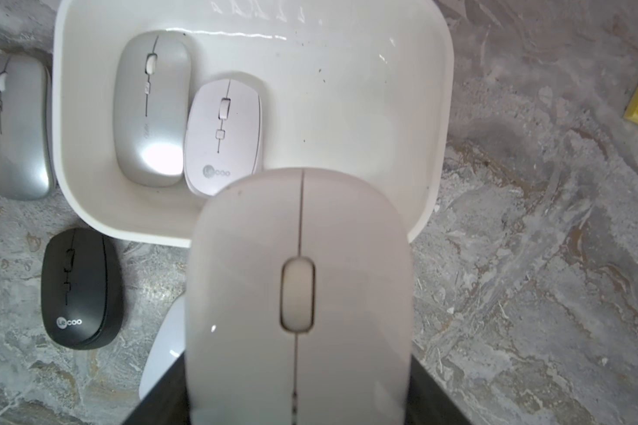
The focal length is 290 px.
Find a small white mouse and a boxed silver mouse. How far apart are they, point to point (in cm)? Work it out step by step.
Small white mouse: pixel (223, 134), depth ≈ 21.8 cm
Boxed silver mouse: pixel (153, 107), depth ≈ 22.4 cm
Gap across the image ≈ 5.8 cm
Depth gap = 22.4 - 21.8 = 0.6 cm
Total distance = sqrt(gap across the image^2 + depth gap^2) = sqrt(5.8^2 + 0.6^2) = 5.8 cm
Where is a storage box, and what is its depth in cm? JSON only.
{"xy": [417, 70], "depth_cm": 20.7}
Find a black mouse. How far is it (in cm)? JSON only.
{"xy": [80, 288], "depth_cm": 23.6}
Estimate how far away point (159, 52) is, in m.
0.23
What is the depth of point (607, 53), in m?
0.24
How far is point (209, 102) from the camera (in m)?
0.22
